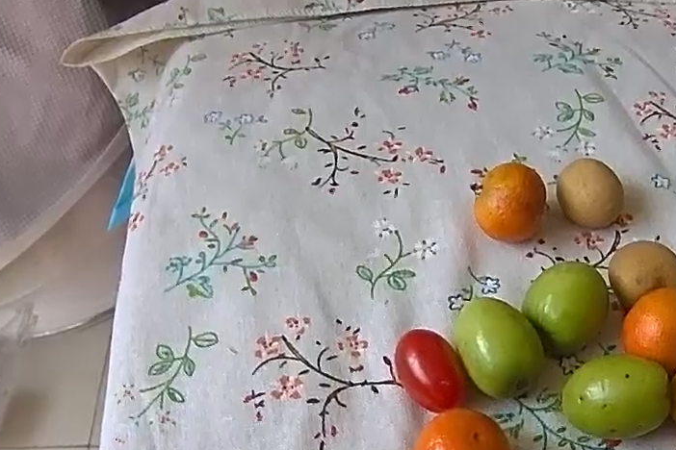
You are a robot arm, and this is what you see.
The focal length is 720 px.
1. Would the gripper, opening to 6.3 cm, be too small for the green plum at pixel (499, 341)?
no
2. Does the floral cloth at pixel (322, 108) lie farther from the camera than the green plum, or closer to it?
farther
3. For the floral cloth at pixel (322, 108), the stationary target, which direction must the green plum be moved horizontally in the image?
left
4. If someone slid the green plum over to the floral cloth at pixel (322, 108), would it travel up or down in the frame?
up
